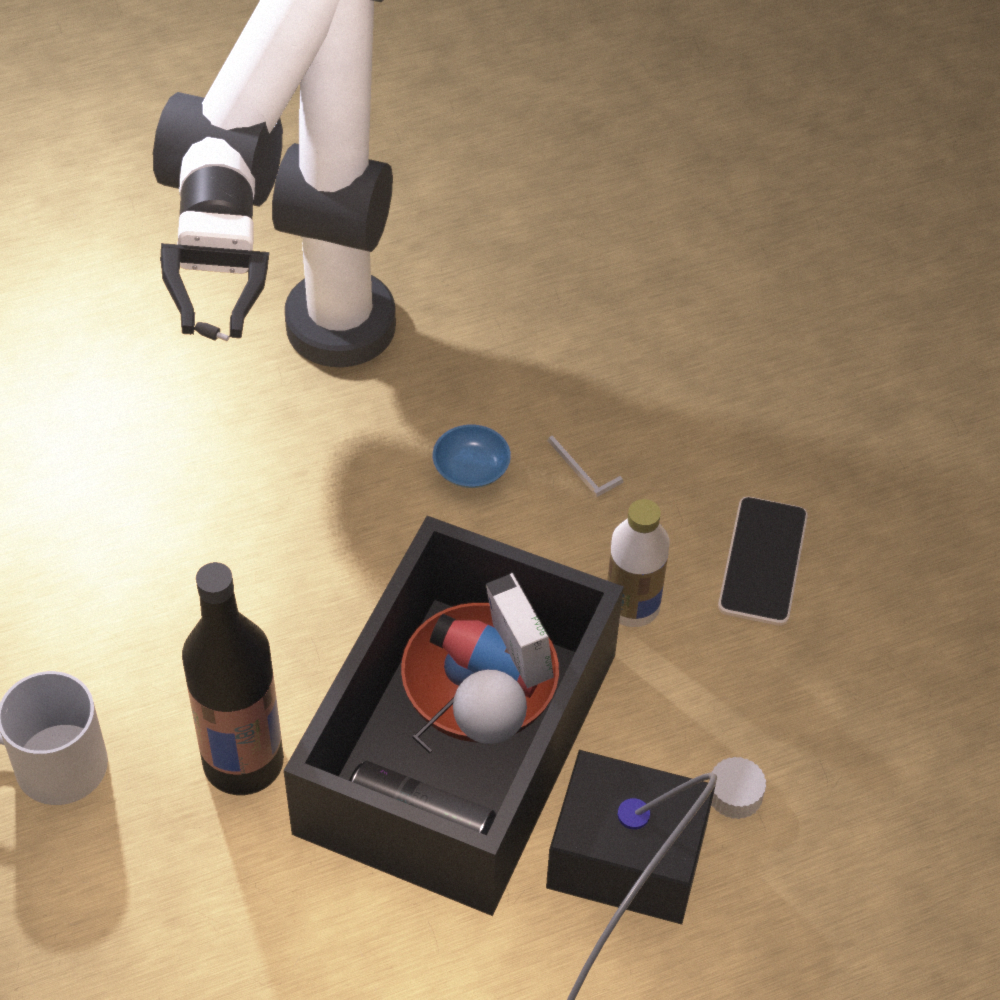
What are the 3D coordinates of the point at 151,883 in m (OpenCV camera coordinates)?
(-0.313, 0.344, 1.859)

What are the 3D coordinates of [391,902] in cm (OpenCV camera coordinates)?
(-9.7, 36.0, 185.3)

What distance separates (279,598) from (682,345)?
21.09 inches

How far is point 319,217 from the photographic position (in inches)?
81.20

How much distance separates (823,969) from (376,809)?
1.378 feet

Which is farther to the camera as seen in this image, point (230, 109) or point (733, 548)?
point (733, 548)

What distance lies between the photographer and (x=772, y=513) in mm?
2109

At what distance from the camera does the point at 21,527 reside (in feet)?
6.856

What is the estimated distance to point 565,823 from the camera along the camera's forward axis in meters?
1.813

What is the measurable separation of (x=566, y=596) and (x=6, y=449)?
627 millimetres

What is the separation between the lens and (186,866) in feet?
6.134

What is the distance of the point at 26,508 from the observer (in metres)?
2.104

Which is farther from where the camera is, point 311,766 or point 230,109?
point 230,109

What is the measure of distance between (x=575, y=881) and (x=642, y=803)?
3.66 inches

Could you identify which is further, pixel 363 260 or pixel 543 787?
pixel 363 260

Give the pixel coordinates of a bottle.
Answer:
(639, 563)

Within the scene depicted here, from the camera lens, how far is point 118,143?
2.421 metres

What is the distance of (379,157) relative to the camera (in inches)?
95.12
